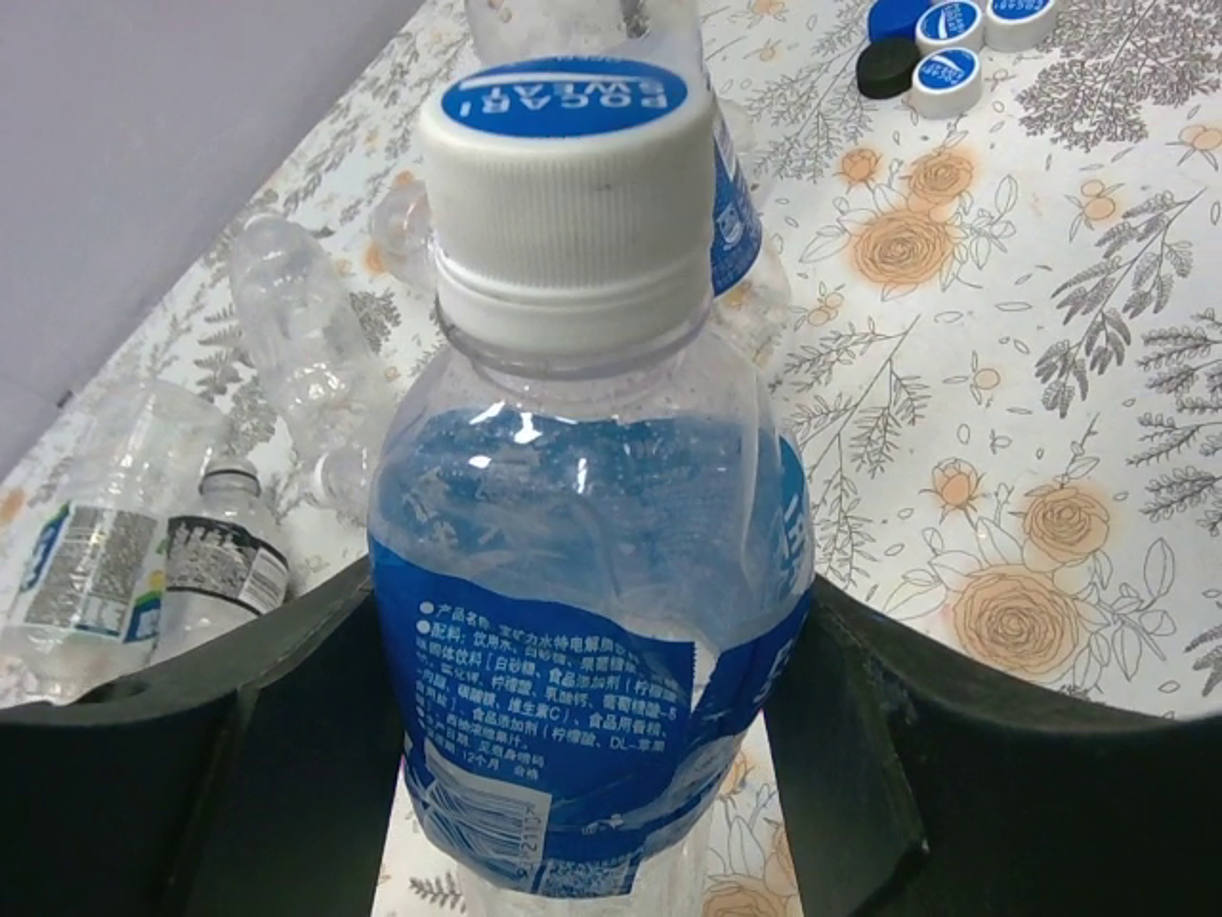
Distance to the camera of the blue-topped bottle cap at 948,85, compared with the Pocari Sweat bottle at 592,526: farther.
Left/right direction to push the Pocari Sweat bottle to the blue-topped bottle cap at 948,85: right.
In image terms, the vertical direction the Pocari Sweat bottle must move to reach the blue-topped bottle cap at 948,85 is up.
